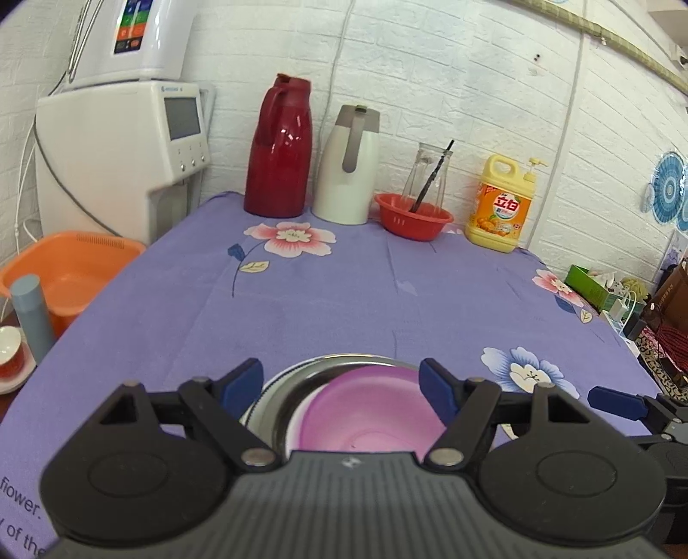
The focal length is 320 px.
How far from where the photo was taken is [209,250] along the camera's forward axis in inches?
17.65

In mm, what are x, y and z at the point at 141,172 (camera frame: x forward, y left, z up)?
(509, 426, 227)

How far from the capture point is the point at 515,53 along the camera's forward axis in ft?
2.010

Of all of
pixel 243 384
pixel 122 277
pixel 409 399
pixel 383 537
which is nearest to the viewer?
pixel 383 537

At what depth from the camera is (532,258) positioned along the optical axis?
2.624ft

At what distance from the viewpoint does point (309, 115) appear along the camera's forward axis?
1.991 feet

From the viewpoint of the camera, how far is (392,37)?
1.988ft

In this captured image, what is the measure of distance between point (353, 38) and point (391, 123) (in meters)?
0.247

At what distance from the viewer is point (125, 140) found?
469 mm

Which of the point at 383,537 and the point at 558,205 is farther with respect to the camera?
the point at 558,205

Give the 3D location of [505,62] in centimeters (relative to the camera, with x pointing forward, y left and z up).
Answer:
(62.9, -40.0, 59.2)

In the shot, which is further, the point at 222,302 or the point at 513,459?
the point at 222,302

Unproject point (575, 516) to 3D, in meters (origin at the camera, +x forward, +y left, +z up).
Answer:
(0.035, -0.039, -0.041)

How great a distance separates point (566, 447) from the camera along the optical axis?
0.054m

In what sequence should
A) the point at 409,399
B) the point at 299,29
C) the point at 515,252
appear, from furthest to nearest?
the point at 515,252 > the point at 299,29 > the point at 409,399

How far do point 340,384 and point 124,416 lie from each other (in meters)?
0.132

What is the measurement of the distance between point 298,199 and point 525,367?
0.540 meters

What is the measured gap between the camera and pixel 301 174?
64.1cm

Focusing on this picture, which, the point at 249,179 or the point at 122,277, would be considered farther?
the point at 249,179

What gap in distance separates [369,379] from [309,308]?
0.641 feet

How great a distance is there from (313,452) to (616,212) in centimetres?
126.0

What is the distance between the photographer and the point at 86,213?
0.529 metres

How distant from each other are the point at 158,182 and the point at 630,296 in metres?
1.351
